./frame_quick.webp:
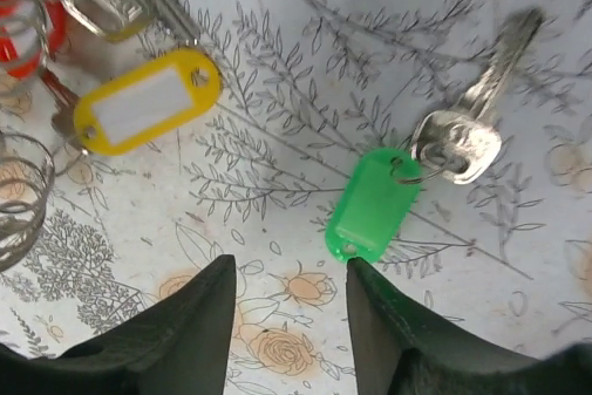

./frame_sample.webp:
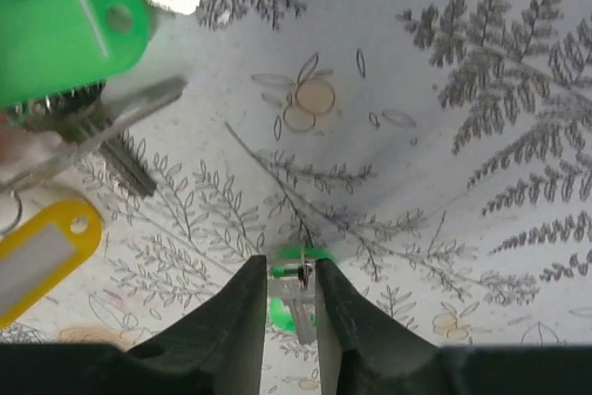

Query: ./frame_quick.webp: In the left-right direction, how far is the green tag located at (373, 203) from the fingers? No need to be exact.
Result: I'd say 3 cm to the right.
